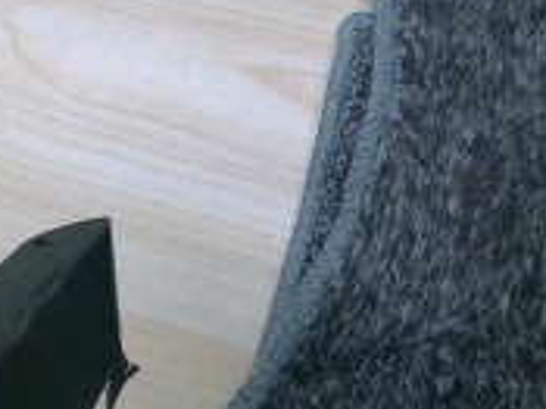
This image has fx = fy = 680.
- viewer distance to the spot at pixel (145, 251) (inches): 6.4
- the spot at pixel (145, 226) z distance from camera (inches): 6.5
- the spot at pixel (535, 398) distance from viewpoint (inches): 4.6
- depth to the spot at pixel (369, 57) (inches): 6.8
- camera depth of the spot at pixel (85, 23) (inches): 7.5
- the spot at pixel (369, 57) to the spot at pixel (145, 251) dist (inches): 2.9
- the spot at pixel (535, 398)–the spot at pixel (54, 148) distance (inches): 5.0
